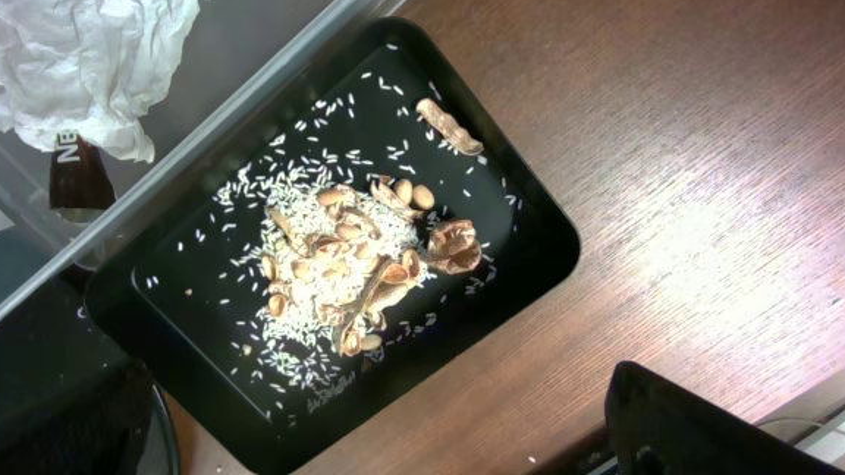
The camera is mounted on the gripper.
fingertips to the tissue under 60 cm? (Y/N)
=> Y
